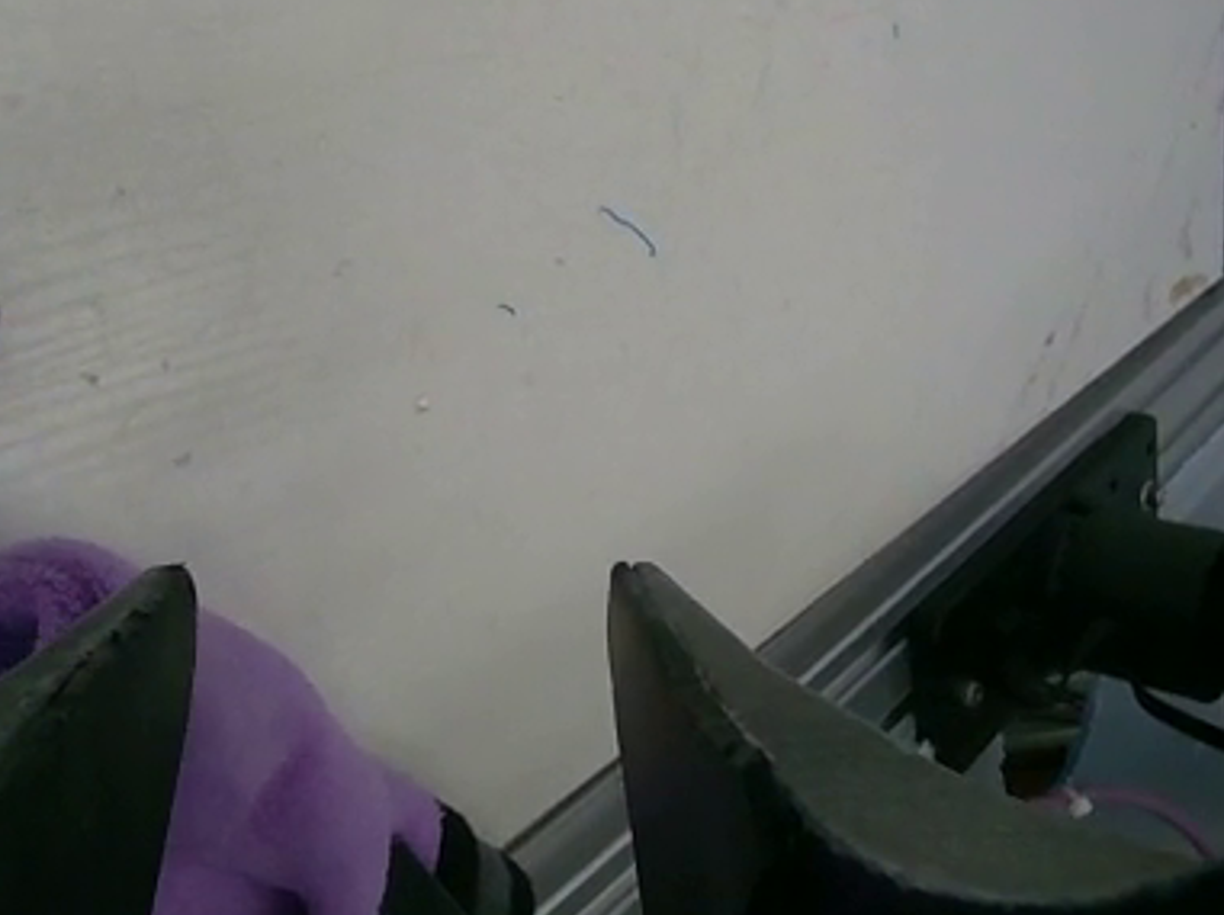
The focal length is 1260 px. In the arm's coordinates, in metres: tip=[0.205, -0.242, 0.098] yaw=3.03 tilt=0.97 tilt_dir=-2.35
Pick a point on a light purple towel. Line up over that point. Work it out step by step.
Light purple towel: at (284, 823)
Spot straight below the gripper: (66, 459)
Offset right in the image ≈ 0.029 m
Offset up in the image ≈ -0.067 m
Image right, in the arm's axes = (cos(yaw), sin(yaw)) = (cos(3.03), sin(3.03)) = (-0.994, 0.111)
Image up, in the arm's axes = (-sin(yaw), cos(yaw)) = (-0.111, -0.994)
Move = offset right × image right + offset up × image up = 0.029 × (-0.994, 0.111) + (-0.067) × (-0.111, -0.994) = (-0.021, 0.070) m
Goal = tip + move = (0.205, -0.242) + (-0.021, 0.070) = (0.184, -0.172) m
Distance to move = √((-0.021)² + 0.070²) = 0.073 m
Lined up before the move (within 0.02 m)? 0.073 ≥ 0.02, so no
